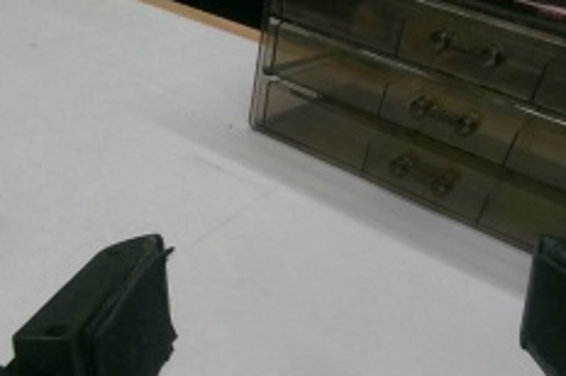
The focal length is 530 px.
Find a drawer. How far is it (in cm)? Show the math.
Location: (486, 52)
Edges: (405, 26), (539, 70)
Size in the image = √((539 − 405)² + (70 − 26)²) = 141 px
True size ≈ 6.7 cm
Depth = focal length × true size / size in the image = 530 × 6.7 / 141 = 25.2 cm
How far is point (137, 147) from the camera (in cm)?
29.2
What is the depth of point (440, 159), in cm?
27.8
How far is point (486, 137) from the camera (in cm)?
26.1
